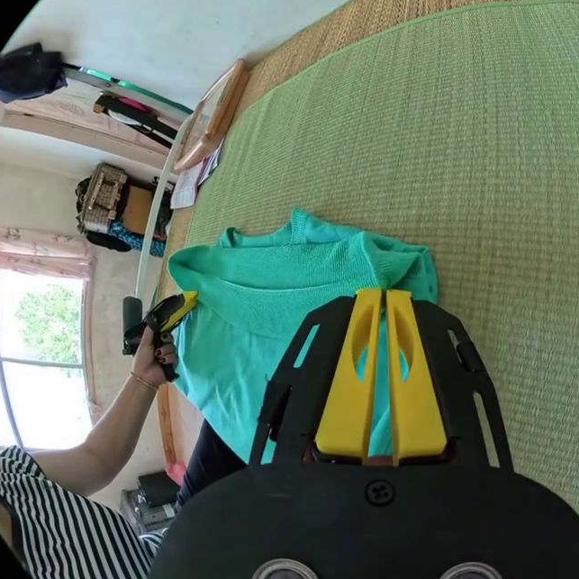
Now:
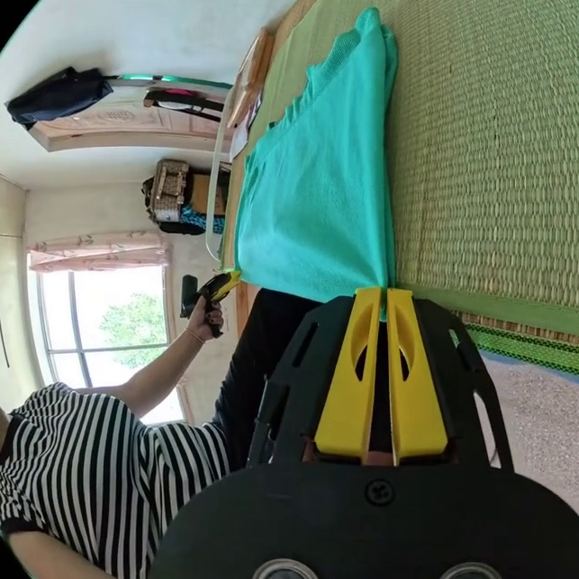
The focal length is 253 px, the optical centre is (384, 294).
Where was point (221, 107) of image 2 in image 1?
[172, 134]
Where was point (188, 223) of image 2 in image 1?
[116, 239]
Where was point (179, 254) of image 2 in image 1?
[102, 269]
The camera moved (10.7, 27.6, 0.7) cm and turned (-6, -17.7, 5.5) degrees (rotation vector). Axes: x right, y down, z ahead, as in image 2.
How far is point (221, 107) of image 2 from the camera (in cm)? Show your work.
Match in image 1: (172, 134)
Lens distortion: too large to triangulate
Estimated depth ~ 106.3 cm
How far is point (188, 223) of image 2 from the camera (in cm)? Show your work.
Match in image 1: (116, 239)
Lens distortion: too large to triangulate
Estimated depth ~ 232.2 cm
